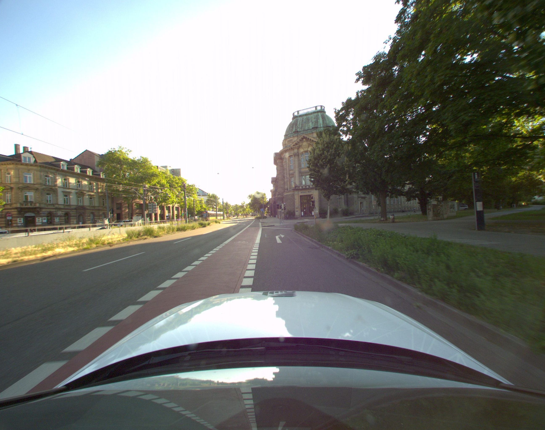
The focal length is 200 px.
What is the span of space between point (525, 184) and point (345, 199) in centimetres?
3239

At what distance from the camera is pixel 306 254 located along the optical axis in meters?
7.96

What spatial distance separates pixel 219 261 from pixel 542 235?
12.0 metres

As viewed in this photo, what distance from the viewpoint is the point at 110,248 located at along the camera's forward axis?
10842 millimetres

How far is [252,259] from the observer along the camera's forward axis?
7.13 meters

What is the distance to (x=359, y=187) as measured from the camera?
23.2m

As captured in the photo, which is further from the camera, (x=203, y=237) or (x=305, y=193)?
(x=305, y=193)

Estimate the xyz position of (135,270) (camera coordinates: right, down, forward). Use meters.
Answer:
(-4.23, 1.68, 6.14)

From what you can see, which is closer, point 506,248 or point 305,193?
point 506,248

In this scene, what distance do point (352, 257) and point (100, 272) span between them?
7570 millimetres

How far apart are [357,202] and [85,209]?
66019 mm

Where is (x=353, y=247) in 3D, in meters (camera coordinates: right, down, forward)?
(2.72, 1.17, 7.22)

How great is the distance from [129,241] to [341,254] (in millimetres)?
12691

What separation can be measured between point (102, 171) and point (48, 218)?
21436mm

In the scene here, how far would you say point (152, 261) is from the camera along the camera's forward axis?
7.21 m

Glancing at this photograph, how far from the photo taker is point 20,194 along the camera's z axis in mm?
38300

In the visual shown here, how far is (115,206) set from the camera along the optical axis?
204ft

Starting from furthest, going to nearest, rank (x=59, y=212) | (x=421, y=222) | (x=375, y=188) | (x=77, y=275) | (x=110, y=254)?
(x=59, y=212) > (x=375, y=188) > (x=421, y=222) > (x=110, y=254) > (x=77, y=275)

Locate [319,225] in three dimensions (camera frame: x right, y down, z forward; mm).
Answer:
(3783, 997, 17782)

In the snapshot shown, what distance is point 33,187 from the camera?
39231 millimetres

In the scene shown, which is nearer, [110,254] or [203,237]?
[110,254]

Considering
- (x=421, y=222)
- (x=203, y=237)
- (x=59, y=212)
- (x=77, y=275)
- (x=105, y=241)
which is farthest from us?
(x=59, y=212)

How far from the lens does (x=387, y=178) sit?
42.3ft
